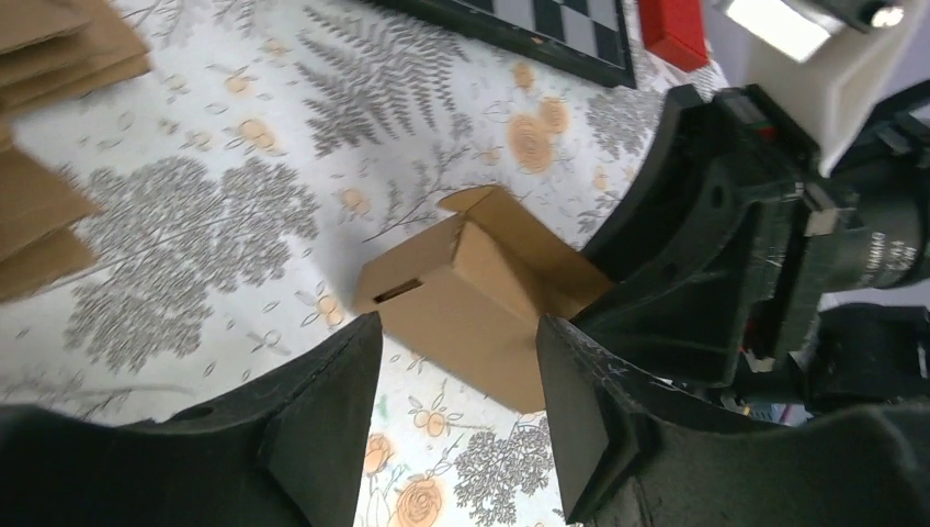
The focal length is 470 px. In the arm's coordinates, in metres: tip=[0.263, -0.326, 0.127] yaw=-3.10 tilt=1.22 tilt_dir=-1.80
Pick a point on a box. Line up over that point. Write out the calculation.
Box: at (463, 286)
Going straight down, the gripper lands at: (332, 352)
Offset right in the picture ≈ 0.024 m
Offset up in the picture ≈ 0.023 m
Picture right, in the arm's axes = (cos(yaw), sin(yaw)) = (cos(-3.10), sin(-3.10)) = (-0.999, -0.042)
Picture up, in the arm's axes = (-sin(yaw), cos(yaw)) = (0.042, -0.999)
Move = offset right × picture right + offset up × picture up = 0.024 × (-0.999, -0.042) + 0.023 × (0.042, -0.999) = (-0.023, -0.024) m
Goal = tip + move = (0.263, -0.326) + (-0.023, -0.024) = (0.240, -0.350) m
Distance to move = √((-0.023)² + (-0.024)²) = 0.033 m
Lined up before the move (within 0.02 m)? 0.033 ≥ 0.02, so no
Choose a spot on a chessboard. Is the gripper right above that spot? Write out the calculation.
Chessboard: at (566, 33)
Going straight down, the gripper lands at: (332, 352)
Offset right in the picture ≈ 0.159 m
Offset up in the picture ≈ 0.254 m
Picture right, in the arm's axes = (cos(yaw), sin(yaw)) = (cos(-3.10), sin(-3.10)) = (-0.999, -0.042)
Picture up, in the arm's axes = (-sin(yaw), cos(yaw)) = (0.042, -0.999)
Move = offset right × picture right + offset up × picture up = 0.159 × (-0.999, -0.042) + 0.254 × (0.042, -0.999) = (-0.148, -0.260) m
Goal = tip + move = (0.263, -0.326) + (-0.148, -0.260) = (0.115, -0.586) m
Distance to move = √((-0.148)² + (-0.260)²) = 0.299 m
Lined up (within 0.02 m)? 0.299 ≥ 0.02, so no
